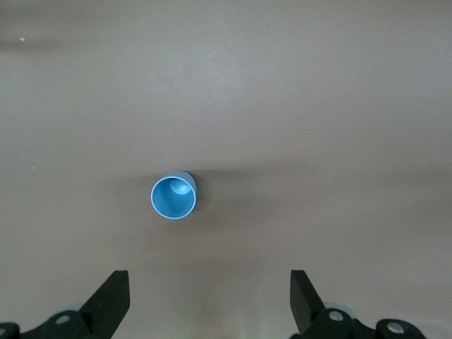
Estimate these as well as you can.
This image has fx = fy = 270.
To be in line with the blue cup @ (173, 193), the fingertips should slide 10.4 cm left.
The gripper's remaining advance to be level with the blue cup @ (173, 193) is 40.4 cm.
